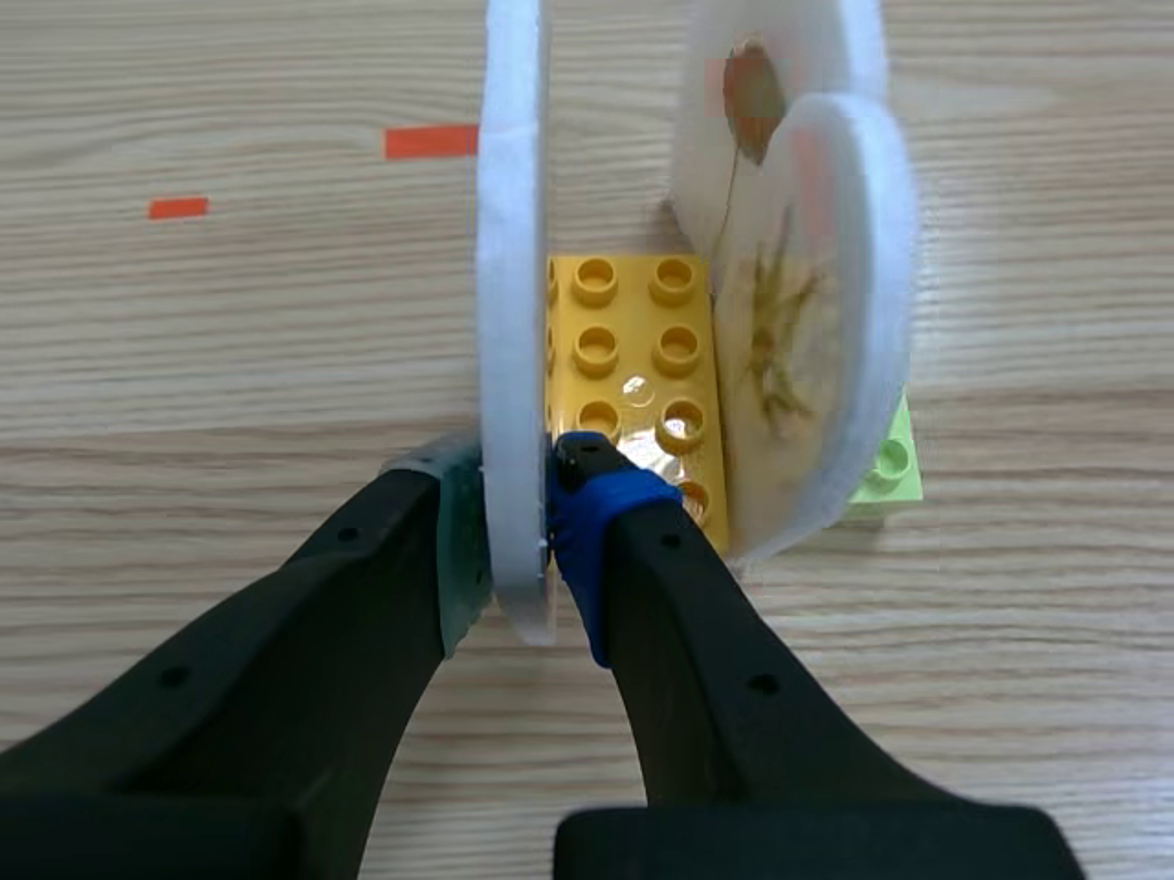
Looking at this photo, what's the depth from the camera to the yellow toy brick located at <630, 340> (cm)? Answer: 14.3cm
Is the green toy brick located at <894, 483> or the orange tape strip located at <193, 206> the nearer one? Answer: the green toy brick
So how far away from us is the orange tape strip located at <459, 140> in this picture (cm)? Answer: 19.0cm
